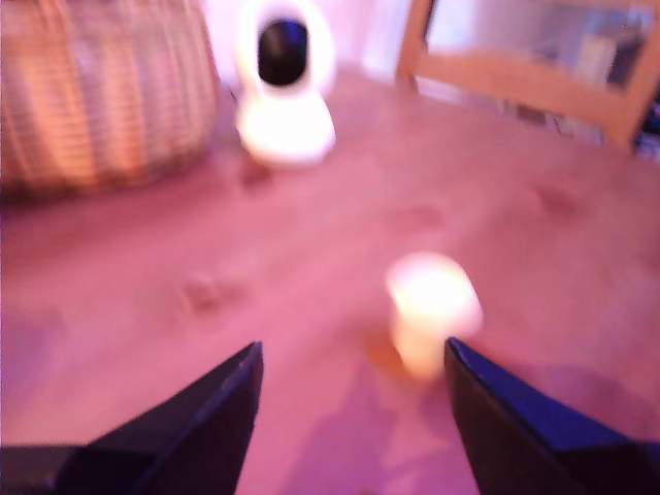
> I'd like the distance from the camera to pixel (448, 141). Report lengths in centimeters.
~40.5 centimeters.
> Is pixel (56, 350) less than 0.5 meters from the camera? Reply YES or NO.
YES.
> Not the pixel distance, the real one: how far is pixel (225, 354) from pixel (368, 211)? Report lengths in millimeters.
~142 millimeters.
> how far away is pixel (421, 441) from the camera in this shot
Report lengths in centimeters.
~17.7 centimeters.
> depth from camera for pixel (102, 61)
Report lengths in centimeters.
~30.4 centimeters.
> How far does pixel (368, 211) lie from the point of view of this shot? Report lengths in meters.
~0.305 meters.
